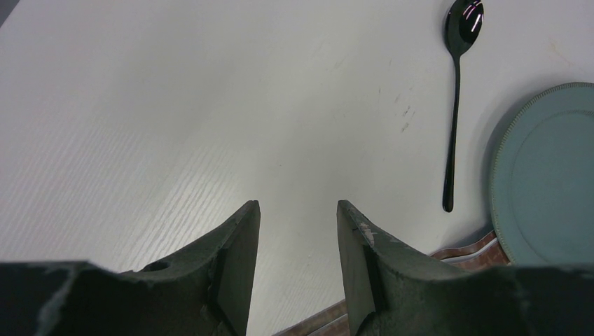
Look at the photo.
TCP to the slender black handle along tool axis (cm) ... 10
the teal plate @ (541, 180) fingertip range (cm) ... 30
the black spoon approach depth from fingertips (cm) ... 20
